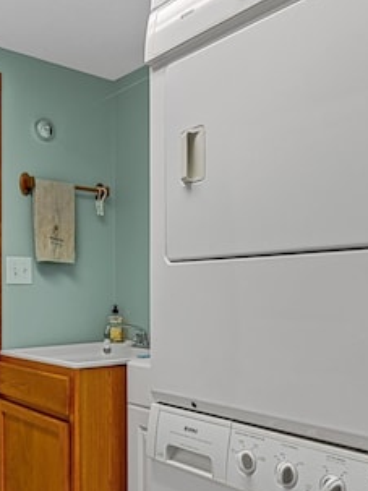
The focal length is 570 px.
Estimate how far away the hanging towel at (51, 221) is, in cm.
264.5
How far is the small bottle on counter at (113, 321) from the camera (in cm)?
278.1
